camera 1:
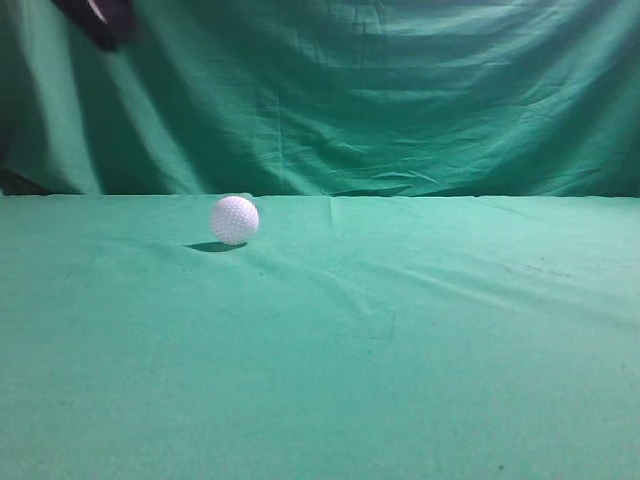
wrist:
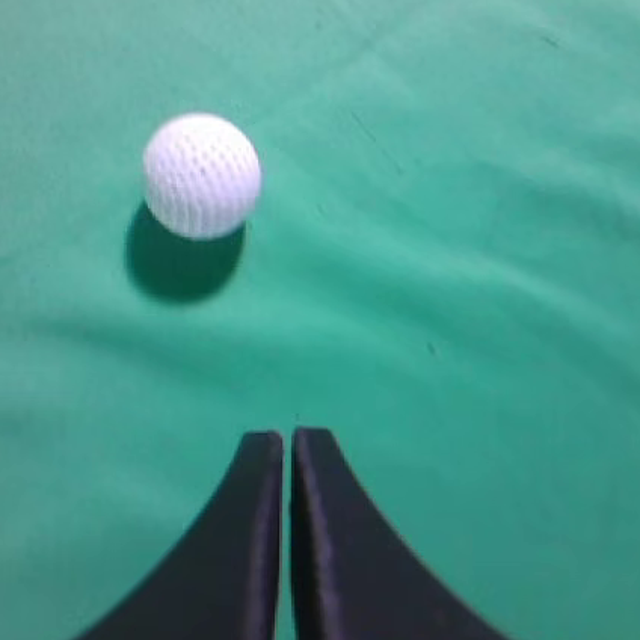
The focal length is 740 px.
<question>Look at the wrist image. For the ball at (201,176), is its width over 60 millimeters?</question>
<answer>No.</answer>
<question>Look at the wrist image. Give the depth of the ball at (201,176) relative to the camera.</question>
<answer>228 millimeters.</answer>
